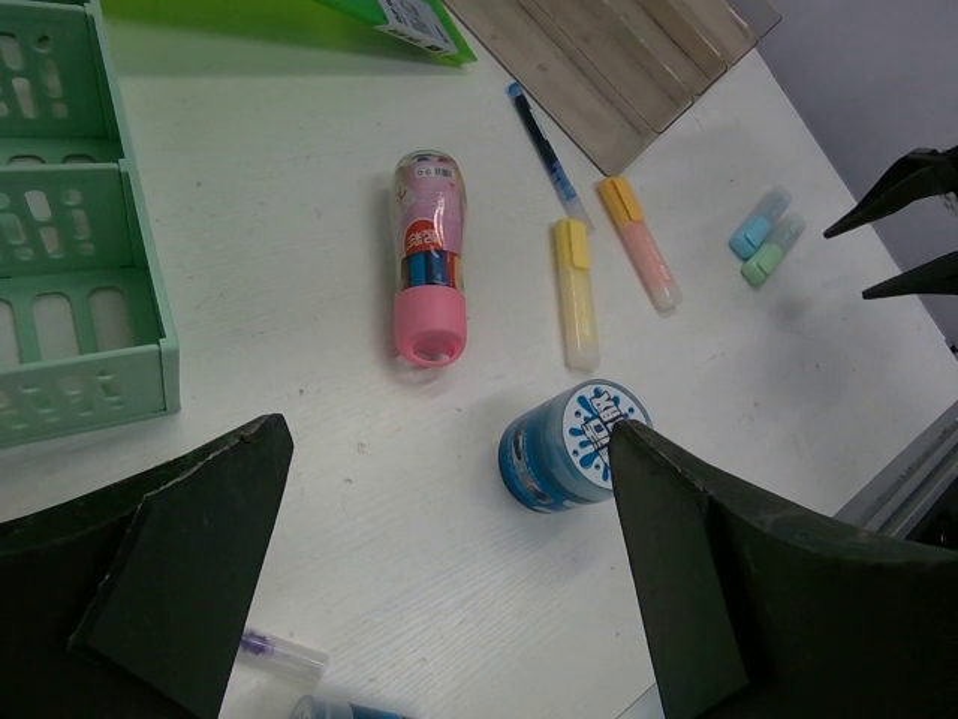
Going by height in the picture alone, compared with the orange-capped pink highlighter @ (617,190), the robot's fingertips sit lower.
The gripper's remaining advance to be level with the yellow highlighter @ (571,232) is 0.268 meters.
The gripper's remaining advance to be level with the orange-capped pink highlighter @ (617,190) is 0.329 meters.
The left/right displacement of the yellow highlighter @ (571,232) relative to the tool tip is 0.079 meters right.
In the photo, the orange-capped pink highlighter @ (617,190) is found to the right of the gripper.
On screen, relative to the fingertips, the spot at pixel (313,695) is lower.
